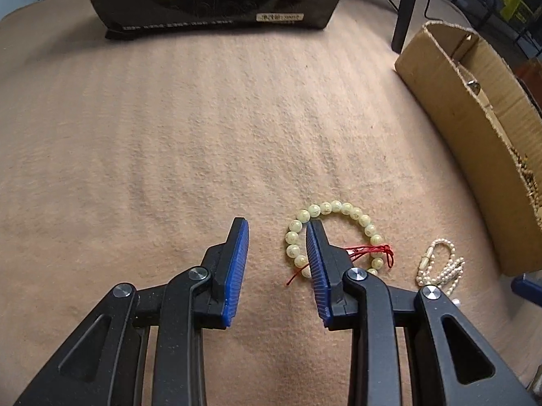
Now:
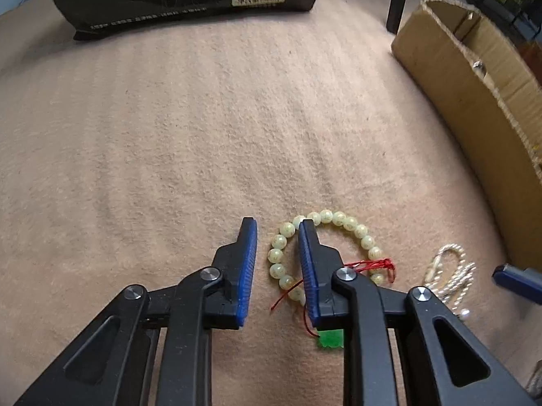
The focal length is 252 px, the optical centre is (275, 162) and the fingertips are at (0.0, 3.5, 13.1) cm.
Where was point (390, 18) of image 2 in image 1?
[395, 38]
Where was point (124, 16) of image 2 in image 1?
[157, 22]
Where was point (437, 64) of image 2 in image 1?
[435, 81]
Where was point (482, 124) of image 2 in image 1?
[472, 134]
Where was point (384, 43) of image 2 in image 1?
[388, 61]
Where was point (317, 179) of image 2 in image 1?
[328, 175]
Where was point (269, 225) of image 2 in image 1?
[287, 212]
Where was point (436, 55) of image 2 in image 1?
[433, 73]
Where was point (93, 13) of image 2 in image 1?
[127, 15]
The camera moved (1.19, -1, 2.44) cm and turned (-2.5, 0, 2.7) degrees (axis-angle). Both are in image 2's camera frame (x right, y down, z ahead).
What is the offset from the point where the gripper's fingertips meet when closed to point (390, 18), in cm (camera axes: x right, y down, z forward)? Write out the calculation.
In image 1: (395, 38)
Lens distortion: too large to triangulate
Estimated depth ≈ 22.1 cm
Right of the camera ≈ 12.6 cm
Down from the camera ≈ -15.8 cm
From the fingertips = (right, down, depth) − fingertips = (12.6, -15.8, 22.1) − (0.0, 3.5, 13.1) = (12.6, -19.3, 9.0) cm
Between the fingers? no
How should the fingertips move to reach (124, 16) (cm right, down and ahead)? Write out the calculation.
In image 1: (157, 22)
Lens distortion: too large to triangulate
Estimated depth ≈ 15.9 cm
Right of the camera ≈ -12.8 cm
Down from the camera ≈ -12.4 cm
From the fingertips = (right, down, depth) − fingertips = (-12.8, -12.4, 15.9) − (0.0, 3.5, 13.1) = (-12.8, -15.9, 2.8) cm
Between the fingers? no
